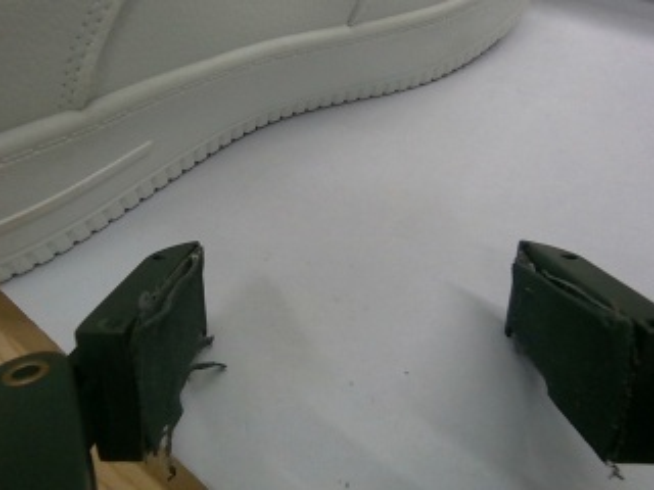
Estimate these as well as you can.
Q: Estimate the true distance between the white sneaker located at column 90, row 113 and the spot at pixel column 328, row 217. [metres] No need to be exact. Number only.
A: 0.07
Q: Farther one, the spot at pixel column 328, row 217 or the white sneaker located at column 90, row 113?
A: spot at pixel column 328, row 217
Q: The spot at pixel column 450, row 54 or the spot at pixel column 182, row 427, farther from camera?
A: spot at pixel column 450, row 54
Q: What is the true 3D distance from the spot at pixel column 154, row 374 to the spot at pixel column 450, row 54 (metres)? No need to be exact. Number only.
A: 0.15
